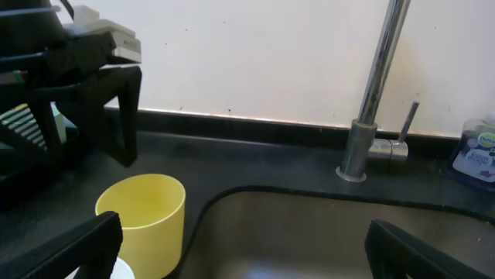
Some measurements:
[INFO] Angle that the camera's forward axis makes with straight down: 62°
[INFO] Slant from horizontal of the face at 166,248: 85°
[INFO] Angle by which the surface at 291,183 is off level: 0°
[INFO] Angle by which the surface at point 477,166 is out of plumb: 0°
